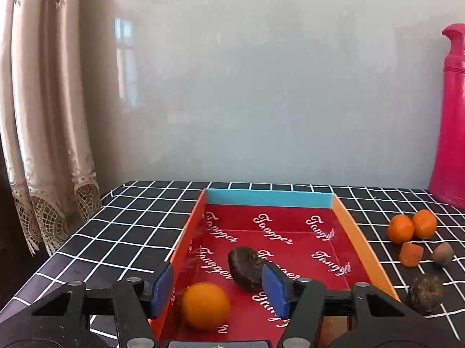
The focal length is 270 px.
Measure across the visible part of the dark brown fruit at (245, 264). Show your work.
True size: about 4.0 cm
Edges: (241, 288), (249, 247)
Apparent size = sqrt((249 - 241)^2 + (288 - 247)^2) = 42 px
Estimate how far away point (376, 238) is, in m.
0.32
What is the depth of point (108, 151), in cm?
57.9
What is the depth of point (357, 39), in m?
0.40
